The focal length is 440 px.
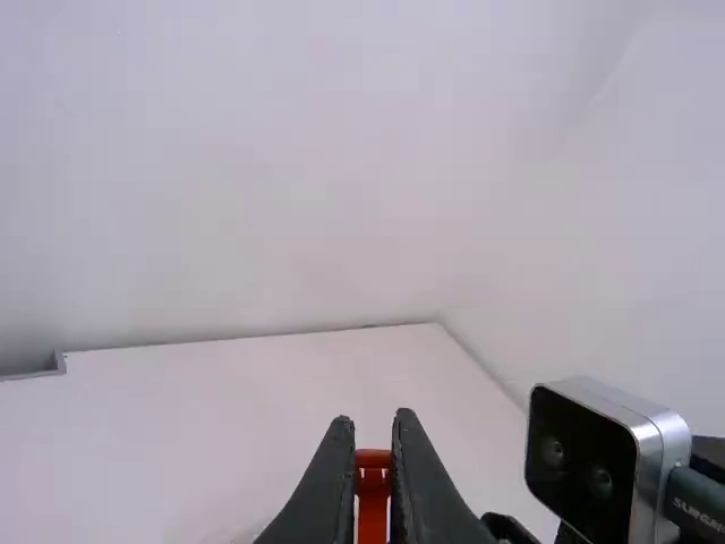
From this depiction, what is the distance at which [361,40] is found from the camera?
0.49 m

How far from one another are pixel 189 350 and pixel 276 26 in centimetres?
40.8

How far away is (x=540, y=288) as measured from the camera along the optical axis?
0.93 metres

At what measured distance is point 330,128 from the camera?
0.54 m

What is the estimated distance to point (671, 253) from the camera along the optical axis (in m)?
0.78

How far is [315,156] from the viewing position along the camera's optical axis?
1.811ft

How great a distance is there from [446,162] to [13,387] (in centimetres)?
63.0

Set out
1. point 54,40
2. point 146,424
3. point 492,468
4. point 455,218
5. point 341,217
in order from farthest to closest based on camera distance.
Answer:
point 455,218, point 492,468, point 341,217, point 146,424, point 54,40

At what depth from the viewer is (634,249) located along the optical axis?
2.666 feet

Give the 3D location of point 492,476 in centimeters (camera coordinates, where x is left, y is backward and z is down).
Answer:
(-19.1, -70.0, 31.8)

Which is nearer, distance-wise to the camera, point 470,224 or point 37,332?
point 37,332

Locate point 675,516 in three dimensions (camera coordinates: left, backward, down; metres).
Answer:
(-0.084, -0.122, 0.067)

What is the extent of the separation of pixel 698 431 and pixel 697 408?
3.9 cm

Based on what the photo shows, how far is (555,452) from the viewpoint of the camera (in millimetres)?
151

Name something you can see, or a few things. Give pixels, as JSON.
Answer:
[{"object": "cable tie", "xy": [373, 483]}]

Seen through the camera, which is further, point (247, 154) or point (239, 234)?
point (239, 234)

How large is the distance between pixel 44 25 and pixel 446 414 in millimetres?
729

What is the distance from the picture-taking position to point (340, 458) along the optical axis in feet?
0.24
